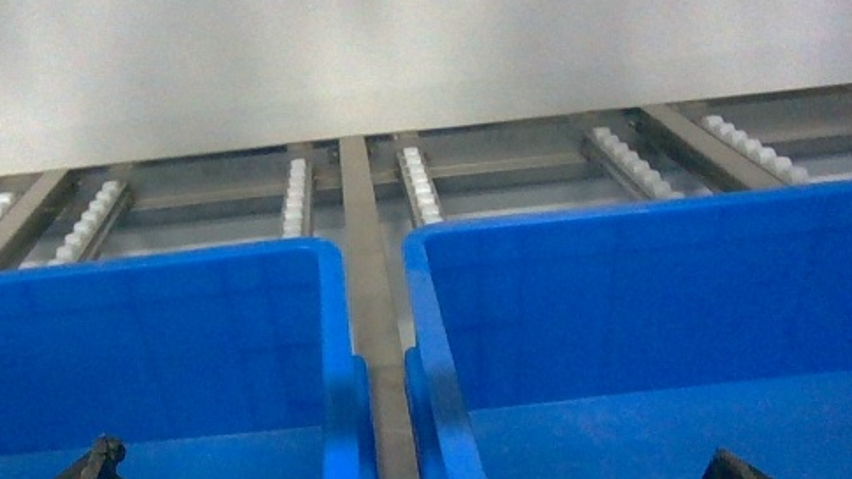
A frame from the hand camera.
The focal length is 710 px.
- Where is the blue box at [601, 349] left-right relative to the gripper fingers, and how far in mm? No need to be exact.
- 169mm right, roughly.
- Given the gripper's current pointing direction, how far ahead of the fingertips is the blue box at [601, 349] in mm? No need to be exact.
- That'd be 358mm.
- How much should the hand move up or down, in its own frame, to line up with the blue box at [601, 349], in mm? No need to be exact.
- Shift 208mm down.
